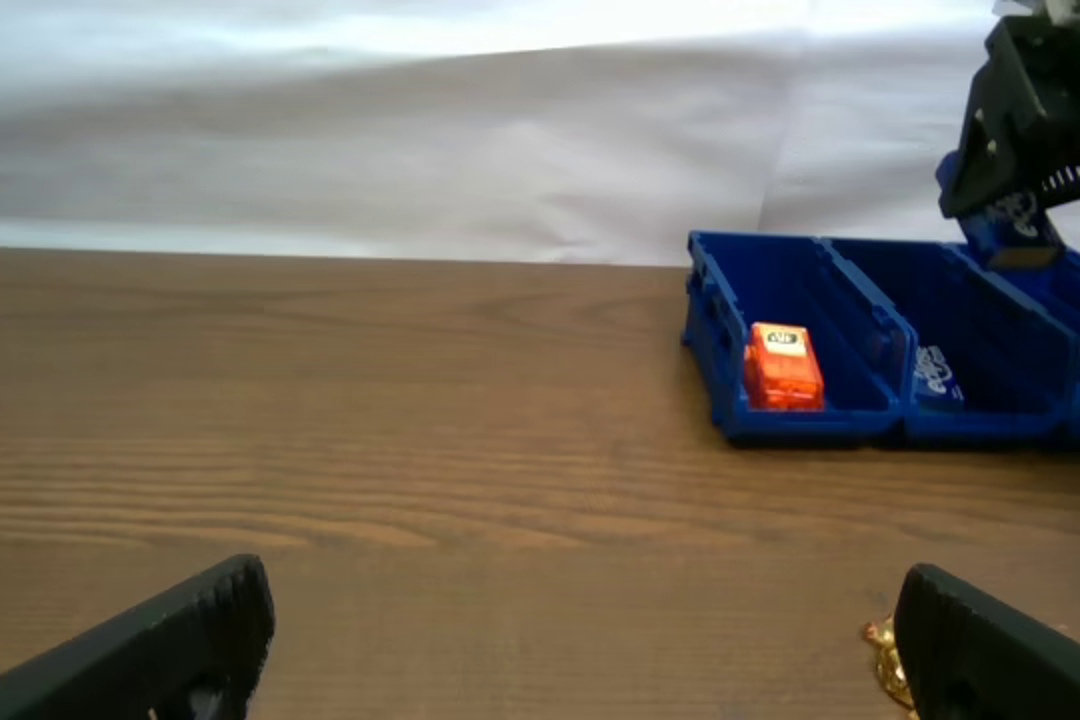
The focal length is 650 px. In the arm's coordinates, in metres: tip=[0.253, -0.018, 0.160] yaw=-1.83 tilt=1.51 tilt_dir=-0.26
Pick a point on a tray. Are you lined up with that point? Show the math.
Tray: at (805, 425)
Spot straight below the gripper: below the picture
Offset right in the picture: about 0.128 m
Offset up in the picture: about 0.247 m
Picture right, in the arm's axes = (cos(yaw), sin(yaw)) = (cos(-1.83), sin(-1.83)) = (-0.256, -0.967)
Picture up, in the arm's axes = (-sin(yaw), cos(yaw)) = (0.967, -0.256)
Move = offset right * picture right + offset up * picture up = 0.128 * (-0.256, -0.967) + 0.247 * (0.967, -0.256) = (0.206, -0.187) m
Target = tip + move = (0.253, -0.018) + (0.206, -0.187) = (0.459, -0.205) m
Distance to move = sqrt(0.206^2 + (-0.187)^2) = 0.278 m
Lined up (within 0.02 m)? 0.278 >= 0.02, so no
